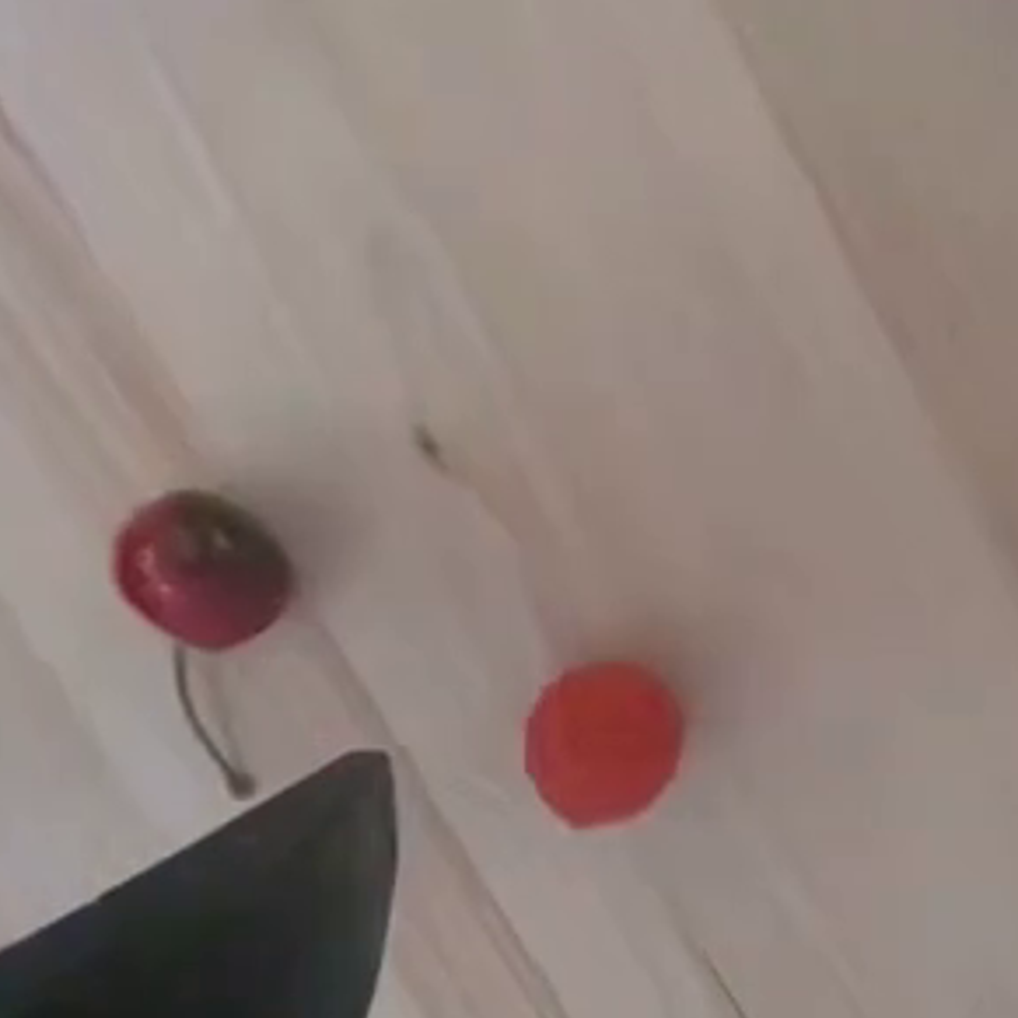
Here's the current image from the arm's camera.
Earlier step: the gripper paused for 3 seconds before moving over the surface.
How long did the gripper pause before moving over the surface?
3 seconds
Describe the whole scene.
A dark red, shiny cherry-like object with a thin stem lies on a pale wood-grained surface. To its right is a rounded, bright orange-red object with a matte look. A dark, pointed shape, probably part of the gripper, reaches in from the lower left corner.
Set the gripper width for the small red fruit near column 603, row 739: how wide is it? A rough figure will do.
2cm.
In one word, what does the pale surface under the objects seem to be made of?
Wood
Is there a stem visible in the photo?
Yes, a thin dark one.
